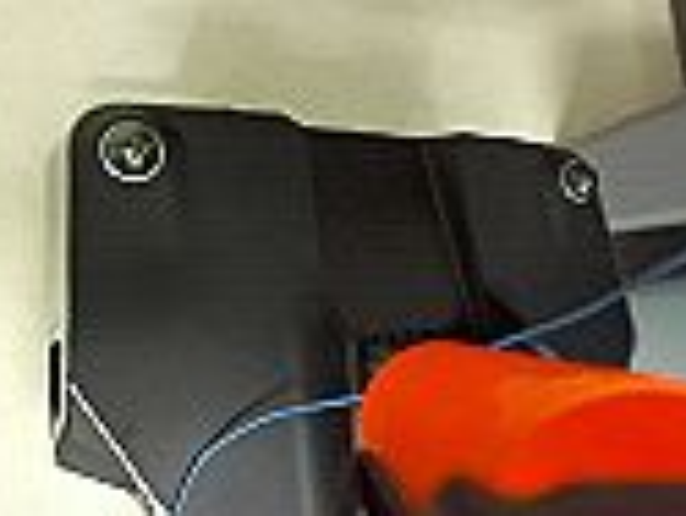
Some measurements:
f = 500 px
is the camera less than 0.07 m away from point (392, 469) no
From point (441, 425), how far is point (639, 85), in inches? 54.6 in
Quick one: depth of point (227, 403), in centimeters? 40.7 cm
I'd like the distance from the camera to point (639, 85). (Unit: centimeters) 125.6 cm
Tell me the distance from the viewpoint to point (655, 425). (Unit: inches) 5.9 in
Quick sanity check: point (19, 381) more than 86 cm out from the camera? no
